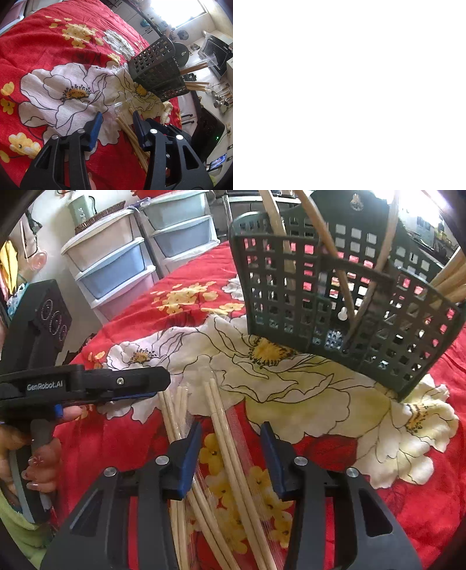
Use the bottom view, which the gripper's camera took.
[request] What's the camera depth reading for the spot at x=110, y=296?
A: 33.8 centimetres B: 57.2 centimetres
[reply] B: 57.2 centimetres
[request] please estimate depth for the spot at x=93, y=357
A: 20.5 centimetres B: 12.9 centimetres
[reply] A: 20.5 centimetres
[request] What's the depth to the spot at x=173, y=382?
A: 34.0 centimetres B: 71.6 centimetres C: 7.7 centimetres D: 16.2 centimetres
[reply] D: 16.2 centimetres
